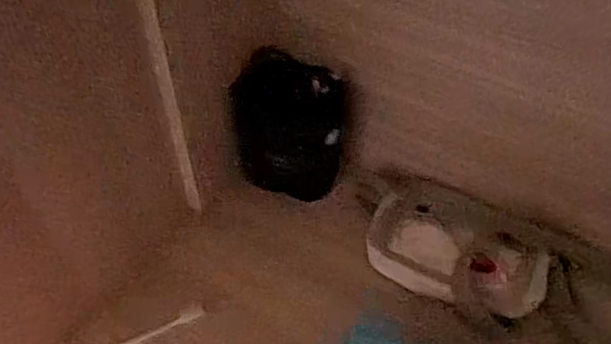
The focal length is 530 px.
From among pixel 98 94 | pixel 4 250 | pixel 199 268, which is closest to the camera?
pixel 4 250

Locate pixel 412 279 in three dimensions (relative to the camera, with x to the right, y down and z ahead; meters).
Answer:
(0.127, 0.127, 0.623)

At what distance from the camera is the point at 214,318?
0.649m

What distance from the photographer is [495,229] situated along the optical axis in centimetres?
65.9

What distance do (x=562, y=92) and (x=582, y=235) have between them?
0.602 ft

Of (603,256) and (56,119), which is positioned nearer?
(56,119)

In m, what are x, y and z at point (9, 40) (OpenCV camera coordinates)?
(-0.299, -0.133, 0.531)

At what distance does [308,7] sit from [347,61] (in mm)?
85

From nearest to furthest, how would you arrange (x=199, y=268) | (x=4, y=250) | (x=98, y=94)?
1. (x=4, y=250)
2. (x=98, y=94)
3. (x=199, y=268)

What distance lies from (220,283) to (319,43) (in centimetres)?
33.6

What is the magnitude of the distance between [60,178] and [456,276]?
0.469m

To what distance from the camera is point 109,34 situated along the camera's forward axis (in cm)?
59.6

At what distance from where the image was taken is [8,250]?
1.810 ft

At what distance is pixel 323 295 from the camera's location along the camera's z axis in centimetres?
65.9

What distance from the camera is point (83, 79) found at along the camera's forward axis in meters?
0.601

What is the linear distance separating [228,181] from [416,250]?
11.33 inches

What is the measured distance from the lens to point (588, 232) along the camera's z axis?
0.661 m

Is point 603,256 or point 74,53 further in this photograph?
point 603,256

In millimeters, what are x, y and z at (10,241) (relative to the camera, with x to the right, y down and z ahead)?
(-311, 73, 553)

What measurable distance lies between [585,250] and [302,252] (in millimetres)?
361

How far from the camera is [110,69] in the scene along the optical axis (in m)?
0.618

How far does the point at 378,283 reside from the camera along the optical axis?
0.645 m

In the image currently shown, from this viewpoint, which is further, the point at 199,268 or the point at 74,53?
the point at 199,268
